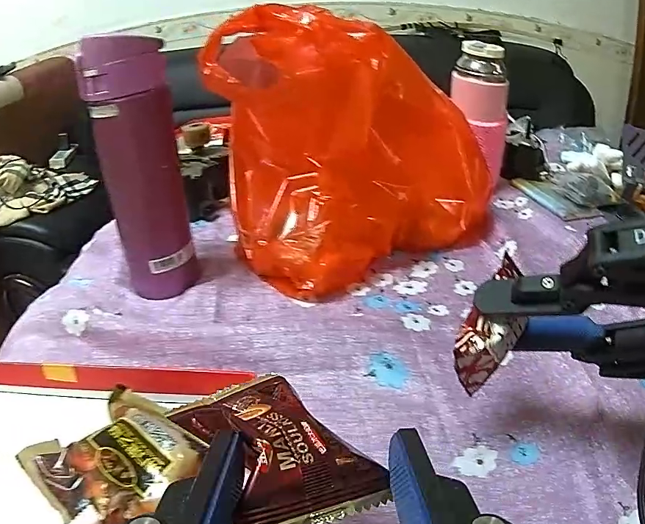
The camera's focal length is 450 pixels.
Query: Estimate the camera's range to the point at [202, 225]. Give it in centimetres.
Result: 48.1 centimetres.
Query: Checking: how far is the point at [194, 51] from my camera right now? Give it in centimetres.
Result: 151.6 centimetres.
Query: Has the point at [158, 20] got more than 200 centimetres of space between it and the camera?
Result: No.
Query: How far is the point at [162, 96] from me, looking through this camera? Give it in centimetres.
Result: 30.9 centimetres.
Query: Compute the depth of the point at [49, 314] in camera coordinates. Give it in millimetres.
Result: 322 millimetres.
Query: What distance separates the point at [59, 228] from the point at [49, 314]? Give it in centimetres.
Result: 96.2 centimetres.
